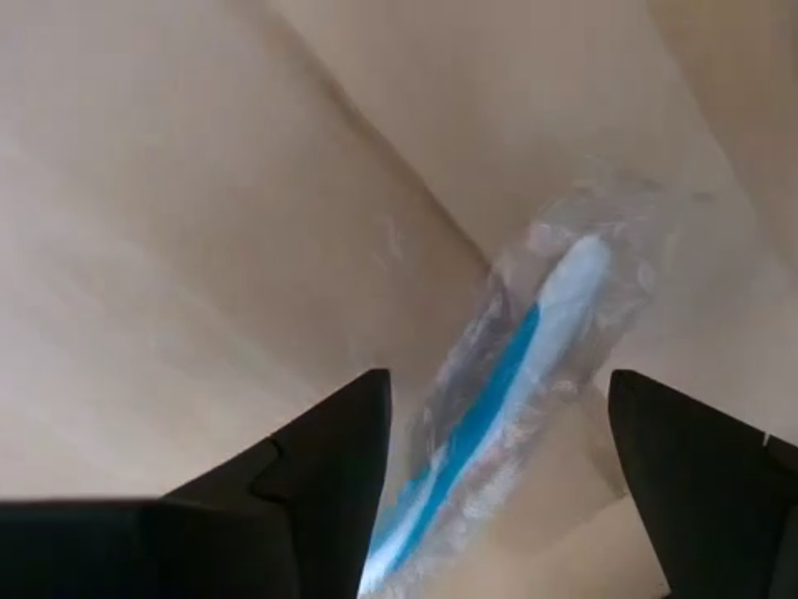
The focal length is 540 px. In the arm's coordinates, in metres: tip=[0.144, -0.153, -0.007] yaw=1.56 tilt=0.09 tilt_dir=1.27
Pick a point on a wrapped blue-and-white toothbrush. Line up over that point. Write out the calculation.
Wrapped blue-and-white toothbrush: pixel (491, 408)
Going straight down, the gripper lands at: (505, 399)
Offset right in the image ~ -0.003 m
Offset up in the image ~ -0.002 m
Image right, in the arm's axes = (cos(yaw), sin(yaw)) = (cos(1.56), sin(1.56)) = (0.011, 1.000)
Image up, in the arm's axes = (-sin(yaw), cos(yaw)) = (-1.000, 0.011)
Move = offset right * image right + offset up * image up = -0.003 * (0.011, 1.000) + (-0.002) * (-1.000, 0.011) = (0.002, -0.003) m
Target = tip + move = (0.144, -0.153) + (0.002, -0.003) = (0.146, -0.156) m
Length of the move = sqrt(0.002**2 + (-0.003)**2) = 0.004 m
Lined up before the move (within 0.02 m)? 0.004 < 0.02, so yes
